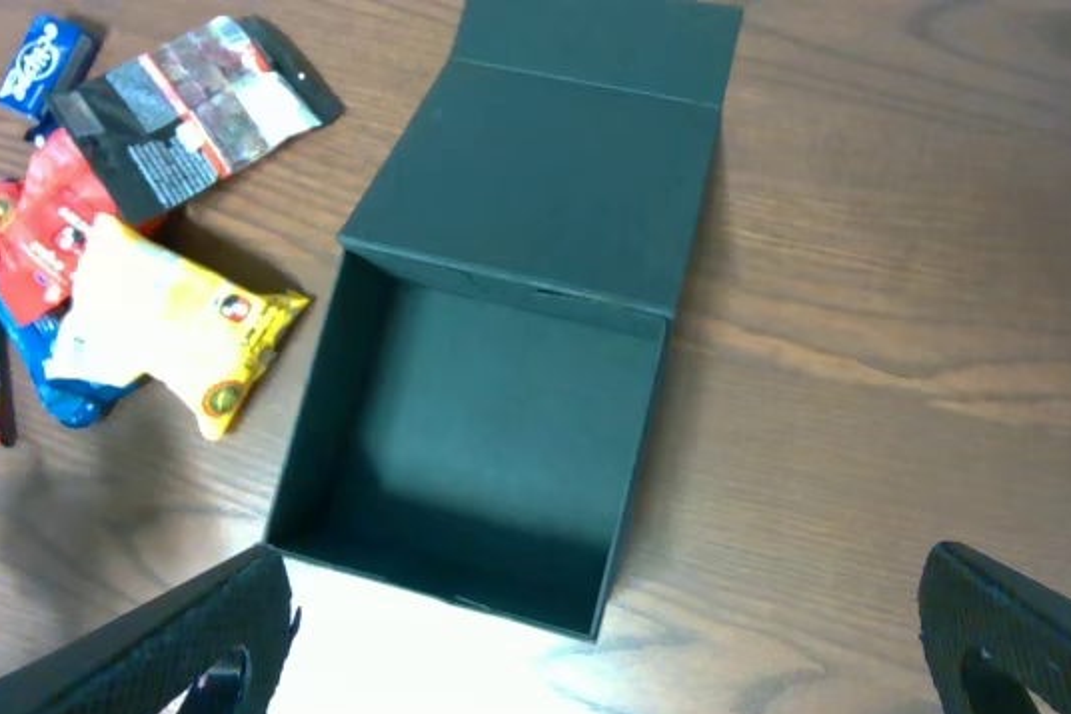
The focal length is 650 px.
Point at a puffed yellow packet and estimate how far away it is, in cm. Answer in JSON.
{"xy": [164, 321], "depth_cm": 41.4}
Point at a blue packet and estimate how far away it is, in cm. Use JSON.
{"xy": [78, 401], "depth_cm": 44.0}
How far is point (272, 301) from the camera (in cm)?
44.6
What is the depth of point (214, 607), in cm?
7.8
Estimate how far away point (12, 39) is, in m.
0.509
